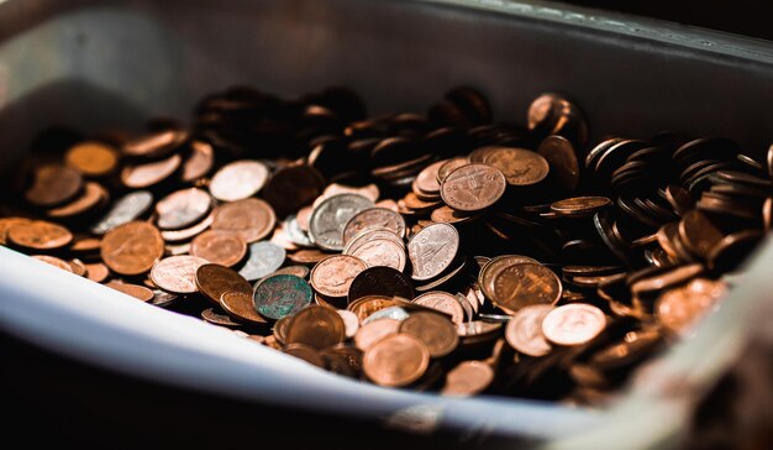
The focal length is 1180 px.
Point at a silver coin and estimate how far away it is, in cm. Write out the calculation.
Location: (335, 219)
Opposite edges: (314, 241), (357, 194)
Size in pixels = √((357 - 314)² + (241 - 194)²) = 64 px
True size ≈ 2.1 cm
Depth = focal length × true size / size in pixels = 1180 × 2.1 / 64 = 38.7 cm
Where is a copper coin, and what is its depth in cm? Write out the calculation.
Location: (525, 287)
Opposite edges: (493, 292), (559, 282)
Size in pixels = √((559 - 493)² + (292 - 282)²) = 67 px
True size ≈ 1.9 cm
Depth = focal length × true size / size in pixels = 1180 × 1.9 / 67 = 33.5 cm
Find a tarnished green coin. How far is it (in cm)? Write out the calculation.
Location: (282, 296)
Opposite edges: (253, 301), (310, 289)
Size in pixels = √((310 - 253)² + (301 - 289)²) = 58 px
True size ≈ 1.7 cm
Depth = focal length × true size / size in pixels = 1180 × 1.7 / 58 = 34.6 cm
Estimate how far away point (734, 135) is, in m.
0.356
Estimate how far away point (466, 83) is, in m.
0.406
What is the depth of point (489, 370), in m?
0.309
